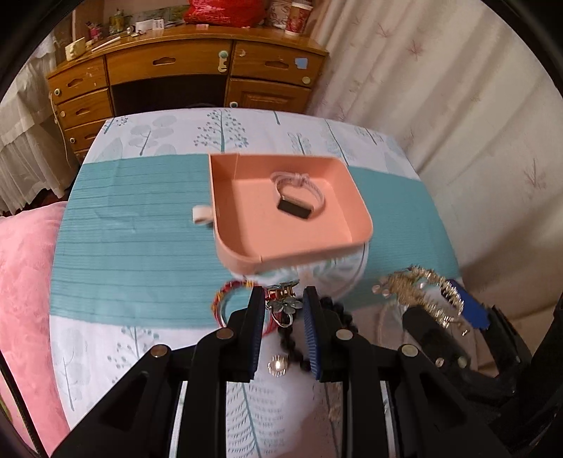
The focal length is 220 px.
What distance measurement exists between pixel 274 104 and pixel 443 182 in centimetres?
71.6

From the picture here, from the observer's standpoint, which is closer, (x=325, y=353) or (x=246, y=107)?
(x=325, y=353)

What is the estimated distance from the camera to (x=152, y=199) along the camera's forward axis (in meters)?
0.235

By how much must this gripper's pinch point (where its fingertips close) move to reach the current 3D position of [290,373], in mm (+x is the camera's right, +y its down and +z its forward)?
(10, 102, 60)

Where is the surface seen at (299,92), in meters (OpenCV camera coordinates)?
(0.079, -0.600, 0.735)

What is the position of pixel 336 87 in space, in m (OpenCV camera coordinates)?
(0.196, -0.522, 0.596)

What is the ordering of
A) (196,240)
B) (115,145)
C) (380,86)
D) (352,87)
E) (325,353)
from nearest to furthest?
(325,353) → (196,240) → (115,145) → (380,86) → (352,87)

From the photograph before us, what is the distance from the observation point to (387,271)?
27.5 cm

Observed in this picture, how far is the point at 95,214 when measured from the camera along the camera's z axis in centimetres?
20.3

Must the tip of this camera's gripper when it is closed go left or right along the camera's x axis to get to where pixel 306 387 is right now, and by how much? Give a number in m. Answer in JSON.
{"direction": "right", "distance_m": 0.028}

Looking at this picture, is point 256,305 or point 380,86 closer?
point 256,305

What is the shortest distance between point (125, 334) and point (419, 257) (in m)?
0.420

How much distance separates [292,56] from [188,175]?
68.1 cm

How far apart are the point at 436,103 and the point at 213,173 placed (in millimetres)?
498

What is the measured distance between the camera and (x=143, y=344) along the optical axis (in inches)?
6.52

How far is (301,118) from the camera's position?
385mm

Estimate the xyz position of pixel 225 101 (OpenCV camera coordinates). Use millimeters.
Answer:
(-224, -556, 732)

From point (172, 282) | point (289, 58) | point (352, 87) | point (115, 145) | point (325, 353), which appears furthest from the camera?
point (289, 58)

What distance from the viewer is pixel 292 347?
0.641 ft

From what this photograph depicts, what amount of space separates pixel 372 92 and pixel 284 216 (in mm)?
474

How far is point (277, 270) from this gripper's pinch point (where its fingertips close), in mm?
106

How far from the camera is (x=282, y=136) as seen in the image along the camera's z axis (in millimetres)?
343

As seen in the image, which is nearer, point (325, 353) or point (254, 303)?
point (325, 353)

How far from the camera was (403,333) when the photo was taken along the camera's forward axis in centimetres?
23.9

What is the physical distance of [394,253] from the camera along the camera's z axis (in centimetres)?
29.4

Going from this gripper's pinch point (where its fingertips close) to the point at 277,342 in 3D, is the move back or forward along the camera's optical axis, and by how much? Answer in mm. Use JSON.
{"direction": "forward", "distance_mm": 72}

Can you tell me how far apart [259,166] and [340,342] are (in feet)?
0.760
